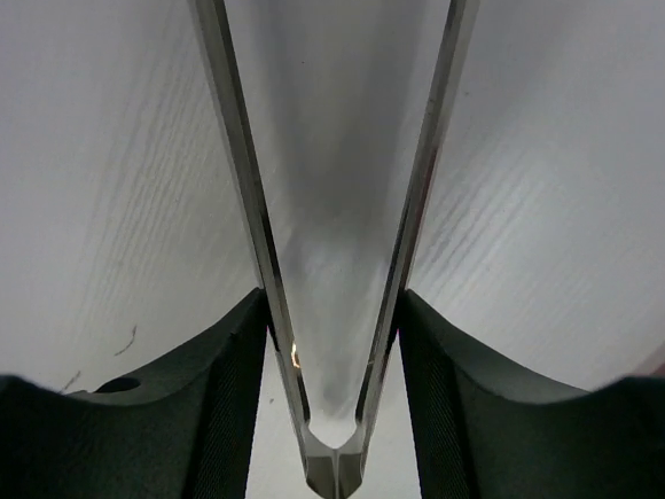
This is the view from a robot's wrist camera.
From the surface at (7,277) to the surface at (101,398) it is 14 cm.
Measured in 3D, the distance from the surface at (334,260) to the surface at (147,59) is 9 cm.
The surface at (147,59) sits 13 cm from the camera.
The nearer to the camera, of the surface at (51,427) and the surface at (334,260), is the surface at (51,427).
